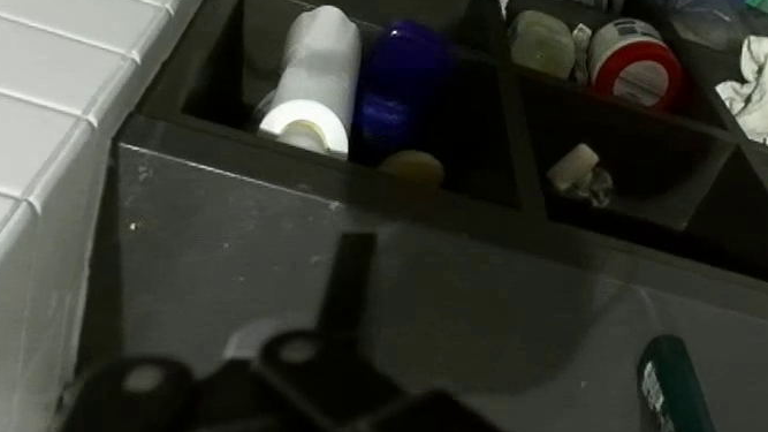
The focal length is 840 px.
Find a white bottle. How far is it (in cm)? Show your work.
Position in the image: (311, 110)
Edges: (283, 67), (355, 89)
Apparent span = √((355 - 283)² + (89 - 67)²) = 75 px
Actual span ≈ 5.5 cm
Depth = focal length × actual span / apparent span = 840 × 5.5 / 75 = 61.6 cm
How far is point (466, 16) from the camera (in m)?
0.98
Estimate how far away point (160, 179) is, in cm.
48.3
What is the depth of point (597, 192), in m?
0.83
